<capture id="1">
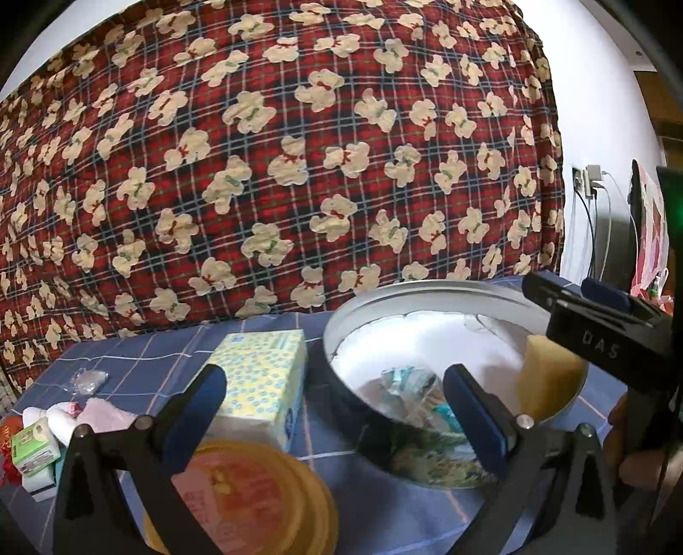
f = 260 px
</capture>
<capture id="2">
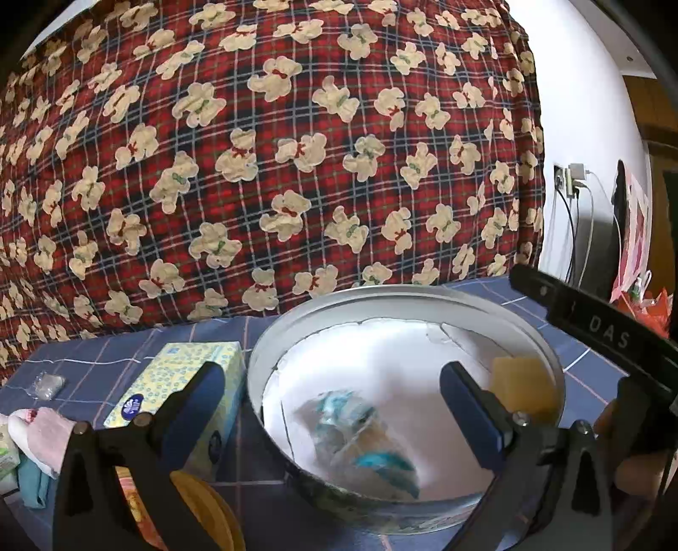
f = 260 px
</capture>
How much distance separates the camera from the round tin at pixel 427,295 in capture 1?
~35 cm
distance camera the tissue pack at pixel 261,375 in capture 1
~20 cm
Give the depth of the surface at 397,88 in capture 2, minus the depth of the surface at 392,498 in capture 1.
19 cm
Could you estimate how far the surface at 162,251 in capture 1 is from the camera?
~34 cm
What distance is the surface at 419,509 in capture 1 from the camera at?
~12 cm
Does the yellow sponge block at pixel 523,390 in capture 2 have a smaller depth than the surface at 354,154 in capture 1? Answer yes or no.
yes
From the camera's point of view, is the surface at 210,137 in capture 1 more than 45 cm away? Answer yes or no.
no
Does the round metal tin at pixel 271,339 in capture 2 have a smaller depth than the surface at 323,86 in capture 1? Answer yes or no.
yes
